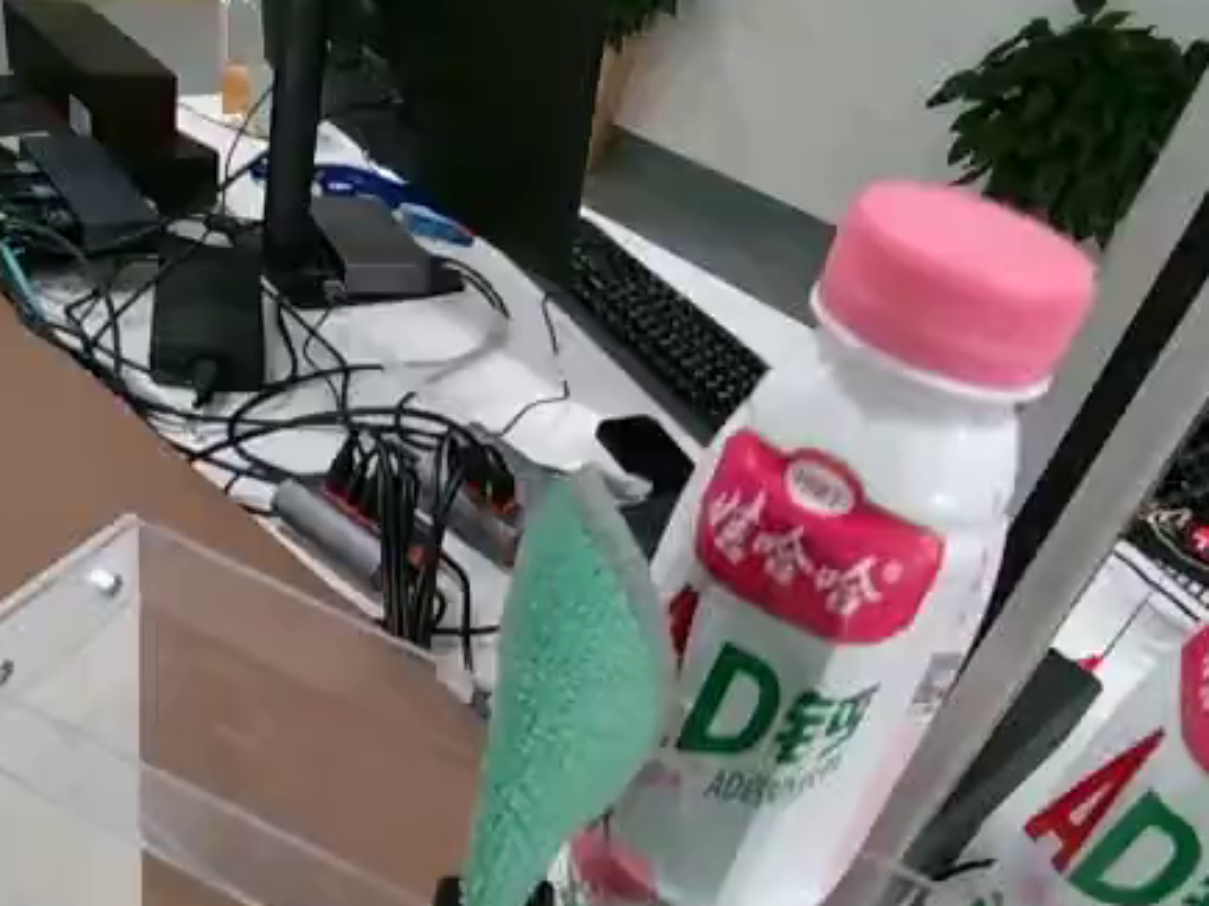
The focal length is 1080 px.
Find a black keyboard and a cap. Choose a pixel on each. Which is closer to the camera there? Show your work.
Black keyboard: at (685, 359), depth ≈ 96.3 cm
Cap: at (943, 282), depth ≈ 15.4 cm
Comparison: 15.4 < 96.3
Closer to the camera: cap
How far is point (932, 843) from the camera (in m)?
0.541
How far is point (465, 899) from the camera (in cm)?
13.8
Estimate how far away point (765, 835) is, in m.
0.207
